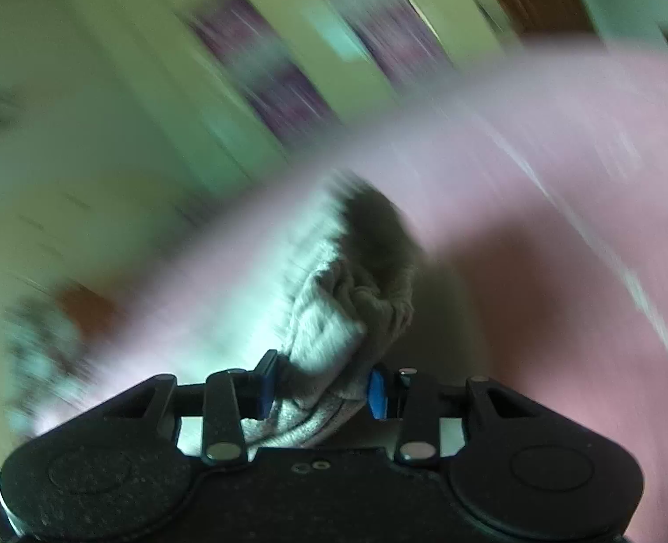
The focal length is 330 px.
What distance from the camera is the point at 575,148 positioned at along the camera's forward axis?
0.991 ft

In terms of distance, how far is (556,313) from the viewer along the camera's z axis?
183 mm

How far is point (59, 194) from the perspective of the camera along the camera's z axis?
43.85 inches

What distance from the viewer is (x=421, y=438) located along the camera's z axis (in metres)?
0.061

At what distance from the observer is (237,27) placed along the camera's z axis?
5.303 feet

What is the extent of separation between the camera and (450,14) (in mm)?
1430

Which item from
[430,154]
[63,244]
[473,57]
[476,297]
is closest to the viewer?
[476,297]

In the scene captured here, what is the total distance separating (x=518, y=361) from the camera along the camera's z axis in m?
0.176

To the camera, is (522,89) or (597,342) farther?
(522,89)

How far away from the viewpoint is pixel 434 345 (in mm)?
220

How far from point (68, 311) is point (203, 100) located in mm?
1728

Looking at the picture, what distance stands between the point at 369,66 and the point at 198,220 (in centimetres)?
135.3

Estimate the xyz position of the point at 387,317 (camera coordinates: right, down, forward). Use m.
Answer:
(0.021, 0.018, 0.126)

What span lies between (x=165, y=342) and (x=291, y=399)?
1.924 feet

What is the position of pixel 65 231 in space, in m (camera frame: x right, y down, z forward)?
(-1.186, -0.192, 1.083)

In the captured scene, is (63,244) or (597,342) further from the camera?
(63,244)

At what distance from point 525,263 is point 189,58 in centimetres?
239.0

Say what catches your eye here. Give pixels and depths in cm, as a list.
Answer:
- pants [330,328]: 11.8 cm
